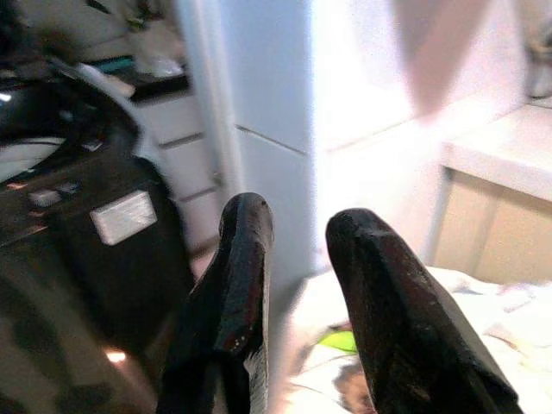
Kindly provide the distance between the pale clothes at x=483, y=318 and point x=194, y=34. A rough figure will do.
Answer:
15 inches
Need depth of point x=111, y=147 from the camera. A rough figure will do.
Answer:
16 inches
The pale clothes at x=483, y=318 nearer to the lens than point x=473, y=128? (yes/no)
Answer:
yes
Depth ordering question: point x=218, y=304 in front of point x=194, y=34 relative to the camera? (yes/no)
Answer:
yes
